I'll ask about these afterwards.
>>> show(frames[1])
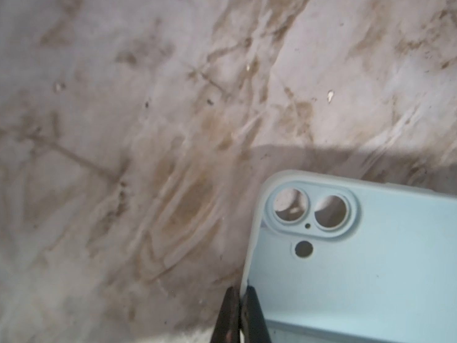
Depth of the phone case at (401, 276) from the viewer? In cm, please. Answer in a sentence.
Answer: Measured from the camera, the phone case at (401, 276) is 9.1 centimetres away.
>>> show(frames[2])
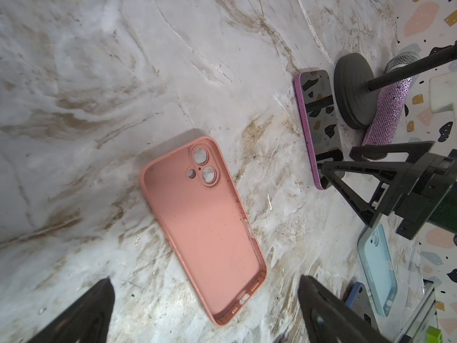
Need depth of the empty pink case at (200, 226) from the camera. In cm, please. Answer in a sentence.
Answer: Relative to the camera, the empty pink case at (200, 226) sits at a depth of 17.0 centimetres.
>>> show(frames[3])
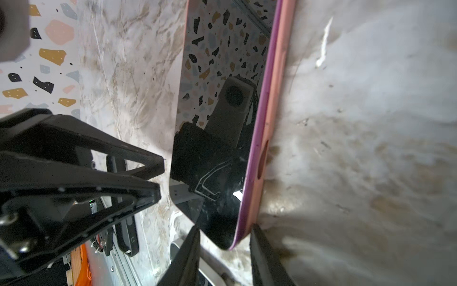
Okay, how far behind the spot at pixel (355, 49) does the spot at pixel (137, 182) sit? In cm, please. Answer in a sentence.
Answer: The spot at pixel (137, 182) is farther from the camera than the spot at pixel (355, 49) by 4.0 centimetres.
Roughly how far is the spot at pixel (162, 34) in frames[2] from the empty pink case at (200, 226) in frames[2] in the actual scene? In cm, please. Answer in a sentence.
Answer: distance from the spot at pixel (162, 34) in frames[2] to the empty pink case at (200, 226) in frames[2] is roughly 15.9 centimetres
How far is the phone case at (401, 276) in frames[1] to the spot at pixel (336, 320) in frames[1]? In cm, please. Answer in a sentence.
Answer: Taking depth into account, the phone case at (401, 276) in frames[1] and the spot at pixel (336, 320) in frames[1] are 3.6 centimetres apart.
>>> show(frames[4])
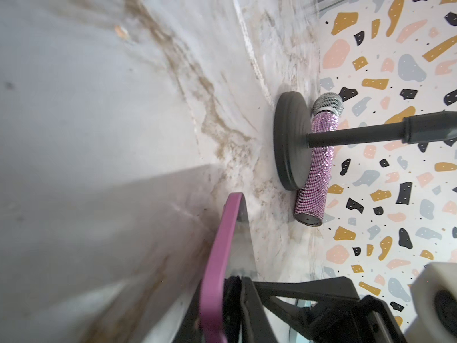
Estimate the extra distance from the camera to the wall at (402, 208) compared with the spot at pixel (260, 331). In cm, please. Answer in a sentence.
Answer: The extra depth of the wall at (402, 208) over the spot at pixel (260, 331) is 40.5 centimetres.
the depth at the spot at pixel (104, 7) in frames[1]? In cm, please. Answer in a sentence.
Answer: In camera coordinates, the spot at pixel (104, 7) in frames[1] has a depth of 7.8 centimetres.
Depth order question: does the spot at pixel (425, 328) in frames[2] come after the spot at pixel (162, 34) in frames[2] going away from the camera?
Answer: yes
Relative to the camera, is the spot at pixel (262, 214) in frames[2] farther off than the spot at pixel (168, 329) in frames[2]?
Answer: yes
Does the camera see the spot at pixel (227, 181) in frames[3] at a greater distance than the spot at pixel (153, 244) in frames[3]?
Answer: no
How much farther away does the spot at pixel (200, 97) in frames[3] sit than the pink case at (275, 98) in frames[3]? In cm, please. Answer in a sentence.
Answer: The distance from the camera to the spot at pixel (200, 97) in frames[3] minus the distance to the pink case at (275, 98) in frames[3] comes out to 3.1 centimetres.
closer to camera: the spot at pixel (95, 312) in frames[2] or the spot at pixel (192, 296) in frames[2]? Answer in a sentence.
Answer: Of the spot at pixel (95, 312) in frames[2] and the spot at pixel (192, 296) in frames[2], the camera is closer to the spot at pixel (95, 312) in frames[2].
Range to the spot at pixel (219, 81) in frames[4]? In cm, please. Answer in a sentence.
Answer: The range from the camera to the spot at pixel (219, 81) in frames[4] is 12.8 centimetres.
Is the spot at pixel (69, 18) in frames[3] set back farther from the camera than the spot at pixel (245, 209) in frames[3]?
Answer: yes
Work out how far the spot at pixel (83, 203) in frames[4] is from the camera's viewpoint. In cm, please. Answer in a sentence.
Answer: From the lens, the spot at pixel (83, 203) in frames[4] is about 6.3 centimetres away.
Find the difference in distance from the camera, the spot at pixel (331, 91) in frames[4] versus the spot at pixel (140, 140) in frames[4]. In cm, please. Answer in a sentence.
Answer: The spot at pixel (331, 91) in frames[4] sits deeper in the scene than the spot at pixel (140, 140) in frames[4], by 41.7 centimetres.
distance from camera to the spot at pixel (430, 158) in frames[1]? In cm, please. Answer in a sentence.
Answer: From the lens, the spot at pixel (430, 158) in frames[1] is about 9.4 centimetres away.
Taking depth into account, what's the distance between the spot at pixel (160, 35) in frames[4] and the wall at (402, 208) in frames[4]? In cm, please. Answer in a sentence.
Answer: The spot at pixel (160, 35) in frames[4] and the wall at (402, 208) in frames[4] are 60.2 centimetres apart.
